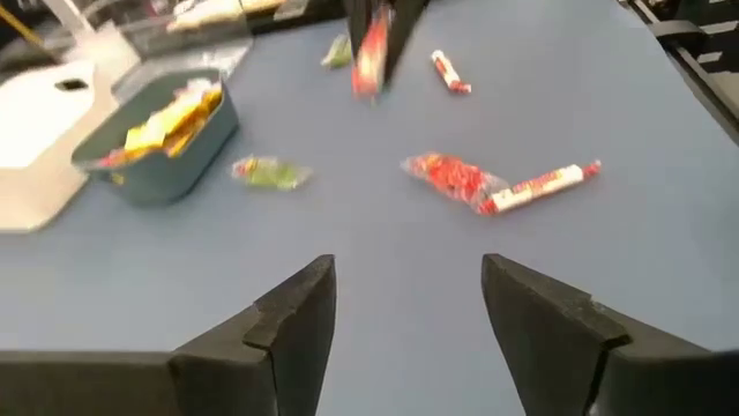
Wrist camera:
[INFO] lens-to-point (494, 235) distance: 24 centimeters
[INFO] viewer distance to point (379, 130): 35 centimeters
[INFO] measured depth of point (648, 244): 22 centimeters
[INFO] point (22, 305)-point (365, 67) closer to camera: Point (365, 67)
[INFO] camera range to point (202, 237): 31 centimeters
